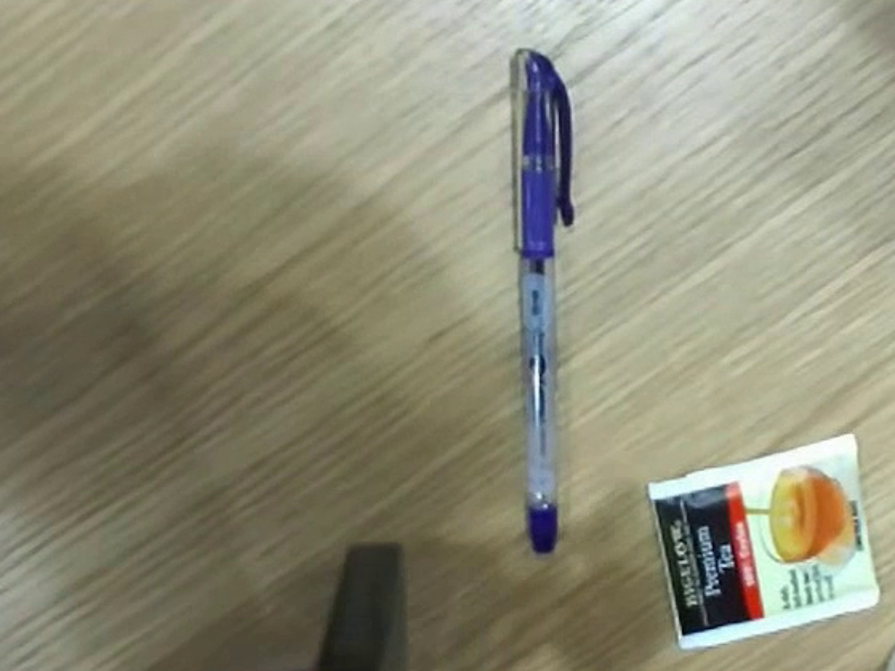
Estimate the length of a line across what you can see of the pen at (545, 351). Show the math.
Real size ≈ 14.0 cm
Edge pixels: (540, 53), (549, 551)
Apparent size = √((549 − 540)² + (551 − 53)²) = 498 px
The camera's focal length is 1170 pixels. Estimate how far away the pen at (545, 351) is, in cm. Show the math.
Depth = focal length × real size / apparent size = 1170 × 14.0 / 498 = 32.9 cm
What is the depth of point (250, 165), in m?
0.318
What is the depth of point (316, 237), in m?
0.324
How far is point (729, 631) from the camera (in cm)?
36.6
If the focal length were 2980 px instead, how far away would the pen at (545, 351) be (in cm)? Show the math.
Depth = focal length × real size / apparent size = 2980 × 14.0 / 498 = 83.8 cm
